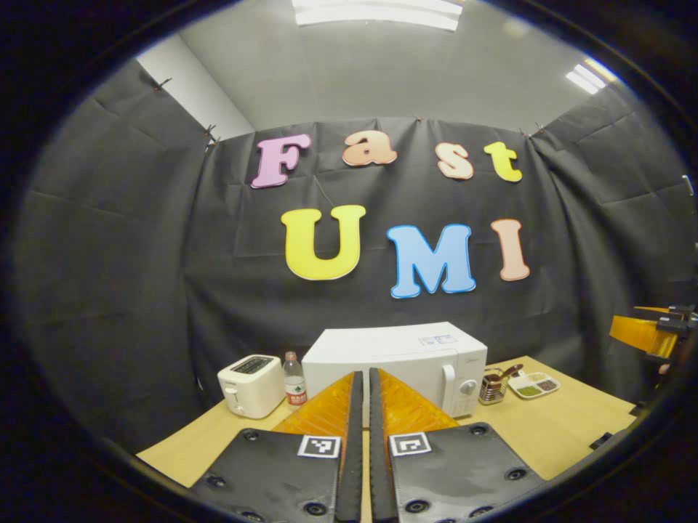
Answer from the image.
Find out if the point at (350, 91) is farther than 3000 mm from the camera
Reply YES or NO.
NO
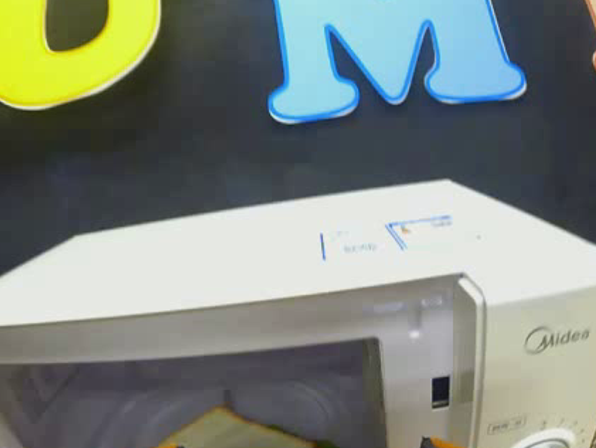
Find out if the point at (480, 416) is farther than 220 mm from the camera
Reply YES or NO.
NO
